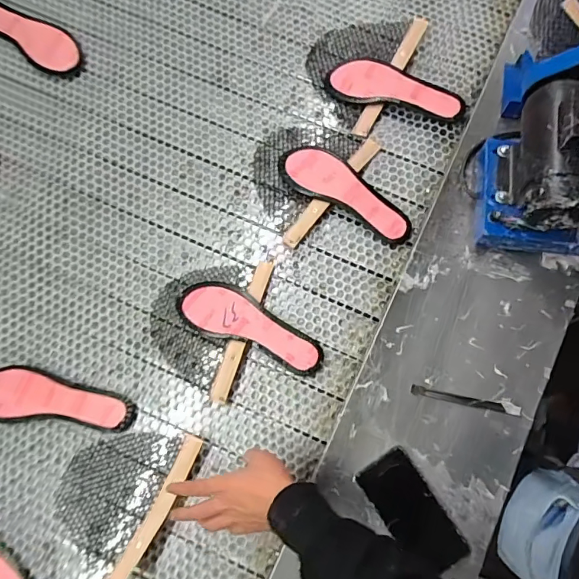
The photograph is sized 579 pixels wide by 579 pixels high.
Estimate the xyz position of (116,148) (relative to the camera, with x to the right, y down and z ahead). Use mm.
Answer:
(-274, -224, 778)

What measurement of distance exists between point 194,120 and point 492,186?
491 millimetres

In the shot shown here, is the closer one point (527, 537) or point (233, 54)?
point (527, 537)

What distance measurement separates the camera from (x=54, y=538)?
63.3 cm

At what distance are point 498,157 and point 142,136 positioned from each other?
1.852ft

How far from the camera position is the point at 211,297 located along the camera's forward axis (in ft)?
2.204

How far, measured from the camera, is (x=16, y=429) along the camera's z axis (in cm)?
67.9

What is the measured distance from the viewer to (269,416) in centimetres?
63.6

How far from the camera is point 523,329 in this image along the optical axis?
594 millimetres

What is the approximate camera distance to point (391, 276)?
26.09 inches

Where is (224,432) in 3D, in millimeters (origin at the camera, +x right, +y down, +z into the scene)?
(-92, 210, 641)

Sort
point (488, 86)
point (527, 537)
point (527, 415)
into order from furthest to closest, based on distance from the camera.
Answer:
1. point (488, 86)
2. point (527, 415)
3. point (527, 537)

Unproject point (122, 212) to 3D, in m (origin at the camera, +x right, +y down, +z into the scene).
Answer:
(-0.259, -0.119, 0.750)

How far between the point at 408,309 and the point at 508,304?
0.147 meters

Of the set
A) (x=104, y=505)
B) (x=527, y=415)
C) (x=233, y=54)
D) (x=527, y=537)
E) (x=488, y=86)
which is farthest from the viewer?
(x=233, y=54)

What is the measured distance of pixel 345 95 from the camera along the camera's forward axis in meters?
0.740

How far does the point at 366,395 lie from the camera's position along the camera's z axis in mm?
596

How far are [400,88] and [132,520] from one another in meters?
0.765

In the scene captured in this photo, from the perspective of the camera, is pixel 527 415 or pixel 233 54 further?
pixel 233 54

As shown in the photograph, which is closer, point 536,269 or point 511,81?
point 536,269

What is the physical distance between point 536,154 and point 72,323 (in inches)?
27.20

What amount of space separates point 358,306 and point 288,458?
0.243 meters

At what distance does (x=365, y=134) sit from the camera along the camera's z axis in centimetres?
73.0
